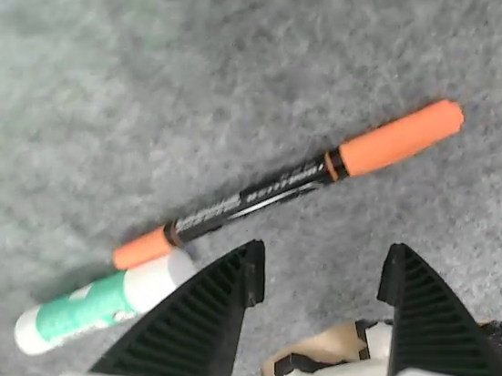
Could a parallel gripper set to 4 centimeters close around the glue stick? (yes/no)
yes
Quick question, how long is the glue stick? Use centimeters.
The estimate for the length of the glue stick is 8.4 centimeters.
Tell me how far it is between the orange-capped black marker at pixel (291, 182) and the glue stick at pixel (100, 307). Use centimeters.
The orange-capped black marker and the glue stick are 9.2 centimeters apart.
